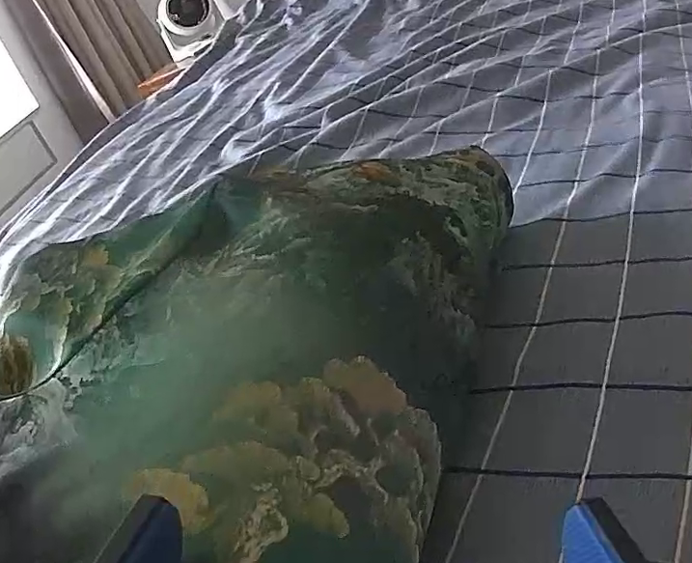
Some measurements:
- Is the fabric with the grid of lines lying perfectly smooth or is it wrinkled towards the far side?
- Wrinkled towards the far side
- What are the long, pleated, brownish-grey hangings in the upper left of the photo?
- Curtains
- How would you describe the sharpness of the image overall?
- Somewhat soft and grainy
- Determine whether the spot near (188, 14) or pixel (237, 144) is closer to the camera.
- pixel (237, 144)
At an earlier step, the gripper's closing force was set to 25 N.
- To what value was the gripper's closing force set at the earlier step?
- The gripper's closing force was set to 25 N.
